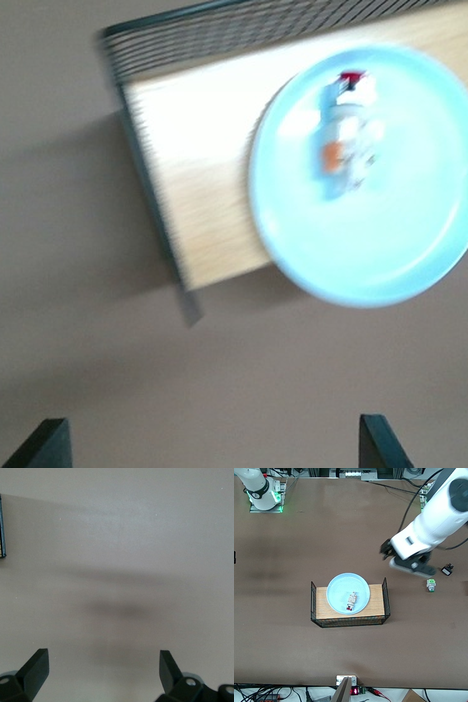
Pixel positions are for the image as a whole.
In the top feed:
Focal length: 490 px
does the tray seen at column 200, row 148 fall within 40 cm of gripper tips
Answer in JSON.
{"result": true}
Are the gripper fingertips closer than 50 cm to the plate seen at column 415, row 219? Answer in JSON.
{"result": true}
